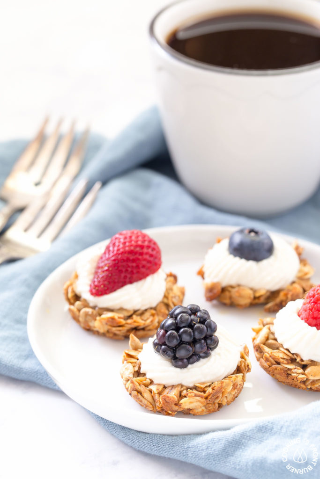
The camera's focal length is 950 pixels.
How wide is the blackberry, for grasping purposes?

2 cm

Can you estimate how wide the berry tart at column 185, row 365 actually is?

5 cm

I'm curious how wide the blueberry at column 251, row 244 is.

2 cm

